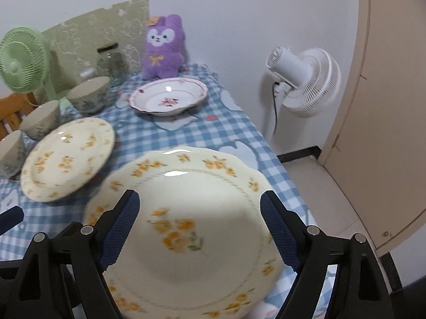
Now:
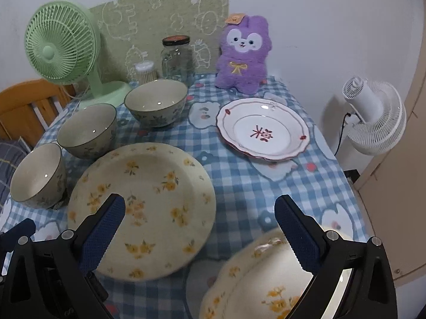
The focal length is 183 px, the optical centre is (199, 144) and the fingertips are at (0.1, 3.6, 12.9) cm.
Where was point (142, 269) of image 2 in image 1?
[57, 191]
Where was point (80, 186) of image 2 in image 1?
[32, 154]
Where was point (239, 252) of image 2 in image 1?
[119, 170]
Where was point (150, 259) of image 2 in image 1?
[63, 185]
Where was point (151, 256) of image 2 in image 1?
[65, 182]
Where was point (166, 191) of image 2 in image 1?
[87, 148]
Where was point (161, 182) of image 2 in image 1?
[85, 143]
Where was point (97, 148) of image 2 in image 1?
[46, 129]
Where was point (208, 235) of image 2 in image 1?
[103, 163]
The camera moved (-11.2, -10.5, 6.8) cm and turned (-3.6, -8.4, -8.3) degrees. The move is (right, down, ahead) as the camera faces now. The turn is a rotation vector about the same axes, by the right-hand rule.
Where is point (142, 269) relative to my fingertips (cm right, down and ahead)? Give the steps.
Match in image 1: (57, 191)
Lens distortion: too large to triangulate
Estimated depth ~ 15.1 cm
Right of the camera ~ -5.9 cm
Down from the camera ~ 13.0 cm
Offset = (right, down, depth) - fingertips = (-5.9, 13.0, 15.1) - (0.1, 3.6, 12.9) = (-6.0, 9.4, 2.2) cm
Between the fingers? no
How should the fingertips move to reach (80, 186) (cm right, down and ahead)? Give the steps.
Match in image 1: (32, 154)
Lens distortion: too large to triangulate
Estimated depth ~ 22.5 cm
Right of the camera ~ -17.7 cm
Down from the camera ~ 6.3 cm
Offset = (right, down, depth) - fingertips = (-17.7, 6.3, 22.5) - (0.1, 3.6, 12.9) = (-17.8, 2.7, 9.6) cm
Between the fingers? no
